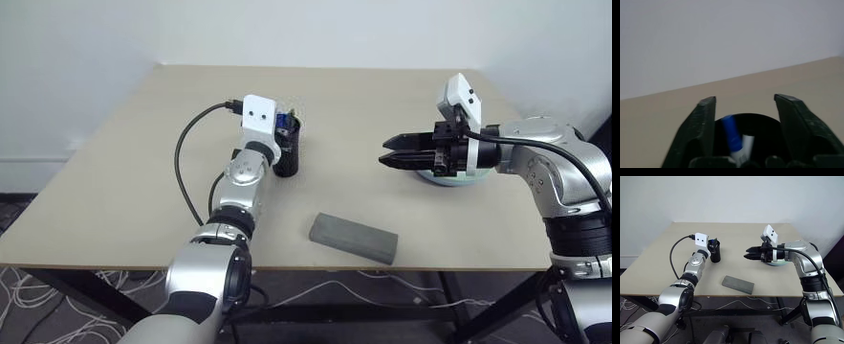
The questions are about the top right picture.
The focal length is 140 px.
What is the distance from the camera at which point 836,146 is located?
0.059 metres

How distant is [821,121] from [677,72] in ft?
1.827

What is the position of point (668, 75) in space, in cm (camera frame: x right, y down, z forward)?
(-25.3, -3.8, 54.8)

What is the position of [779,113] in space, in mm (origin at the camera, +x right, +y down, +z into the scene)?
(34, 21, 98)

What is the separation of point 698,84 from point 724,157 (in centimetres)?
50.8

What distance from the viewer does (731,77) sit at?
583 millimetres

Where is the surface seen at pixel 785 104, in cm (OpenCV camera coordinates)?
(3.3, 1.2, 8.5)

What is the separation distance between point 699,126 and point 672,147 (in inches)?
0.55

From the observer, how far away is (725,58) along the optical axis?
580 millimetres

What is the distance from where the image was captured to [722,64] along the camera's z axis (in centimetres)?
58.7

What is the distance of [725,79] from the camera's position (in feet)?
1.871

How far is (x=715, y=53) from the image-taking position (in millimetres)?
560

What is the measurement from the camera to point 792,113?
0.245 ft

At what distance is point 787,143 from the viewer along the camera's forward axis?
0.083 m

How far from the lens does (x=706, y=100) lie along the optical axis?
88 millimetres
